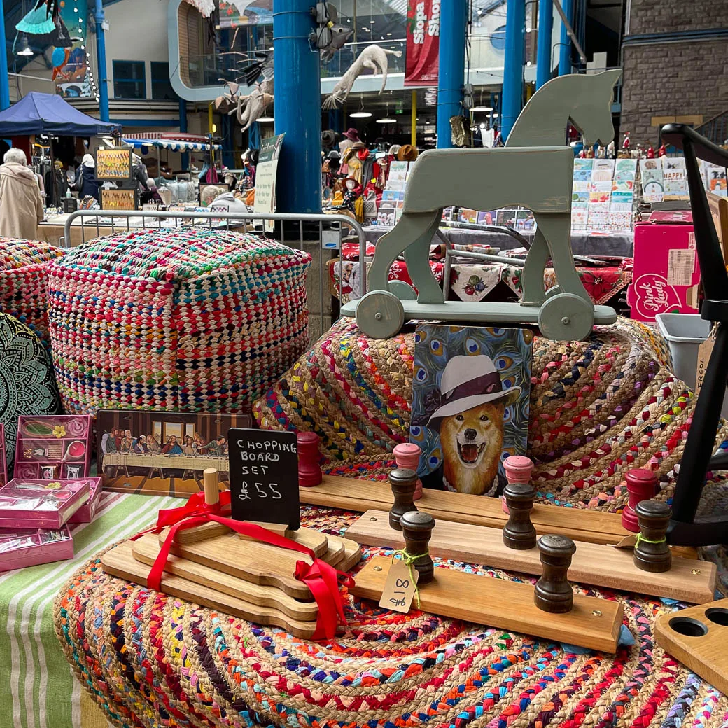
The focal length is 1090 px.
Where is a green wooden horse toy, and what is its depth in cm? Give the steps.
Location: (492, 190)
Edge pixels: (387, 337), (618, 68)
Size in the image = √((618 - 387)² + (337 - 68)²) = 355 px
True size ≈ 56.2 cm
Distance = focal length · true size / size in the image = 1090 · 56.2 / 355 = 172.6 cm
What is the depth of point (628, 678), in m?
1.380
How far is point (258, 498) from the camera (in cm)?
165.5
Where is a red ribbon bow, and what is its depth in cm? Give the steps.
Location: (259, 534)
Edge pixels: (160, 511), (341, 597)
Size in the image = √((341 - 160)² + (597 - 511)²) = 200 px
True size ≈ 29.4 cm
Distance = focal length · true size / size in the image = 1090 · 29.4 / 200 = 160.2 cm
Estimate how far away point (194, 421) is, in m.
1.907
